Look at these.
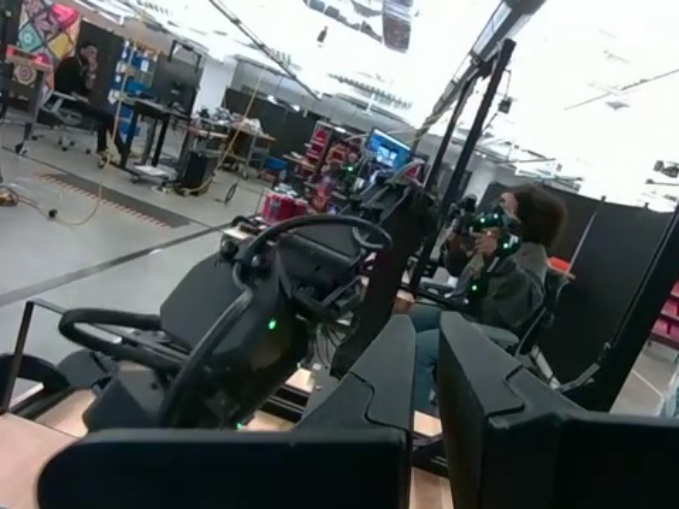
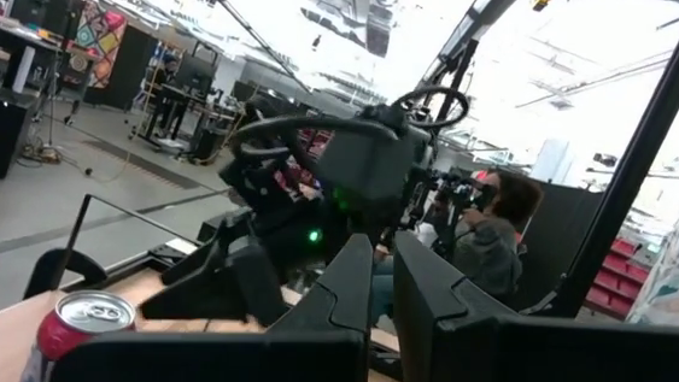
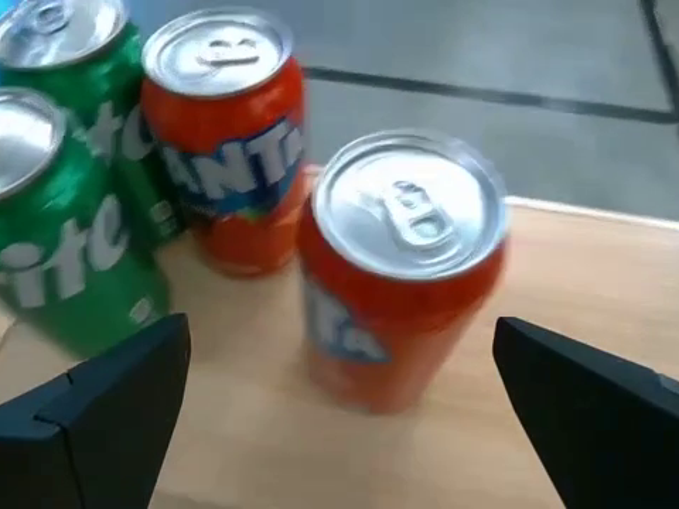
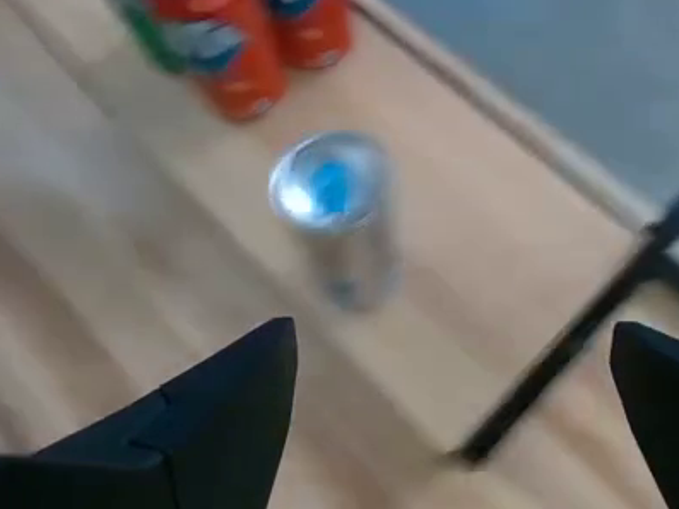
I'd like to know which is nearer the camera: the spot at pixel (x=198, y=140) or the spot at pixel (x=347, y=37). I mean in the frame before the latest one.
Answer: spot at pixel (x=198, y=140)
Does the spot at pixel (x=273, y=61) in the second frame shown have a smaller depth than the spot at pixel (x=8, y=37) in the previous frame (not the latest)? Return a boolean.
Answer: False
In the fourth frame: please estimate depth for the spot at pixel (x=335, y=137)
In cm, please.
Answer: 26
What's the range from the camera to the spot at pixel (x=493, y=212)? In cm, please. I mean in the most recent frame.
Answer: 38
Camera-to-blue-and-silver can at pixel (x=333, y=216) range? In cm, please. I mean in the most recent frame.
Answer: 25
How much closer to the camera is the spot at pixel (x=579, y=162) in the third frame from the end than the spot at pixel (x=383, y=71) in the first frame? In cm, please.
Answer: 73
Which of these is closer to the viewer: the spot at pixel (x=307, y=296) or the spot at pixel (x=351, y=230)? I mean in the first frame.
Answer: spot at pixel (x=307, y=296)
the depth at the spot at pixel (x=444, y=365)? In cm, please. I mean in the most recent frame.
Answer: 34
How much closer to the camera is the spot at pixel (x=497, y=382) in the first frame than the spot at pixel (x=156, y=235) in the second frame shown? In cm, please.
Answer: 314
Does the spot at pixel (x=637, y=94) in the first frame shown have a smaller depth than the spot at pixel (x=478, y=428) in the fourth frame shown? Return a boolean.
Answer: False
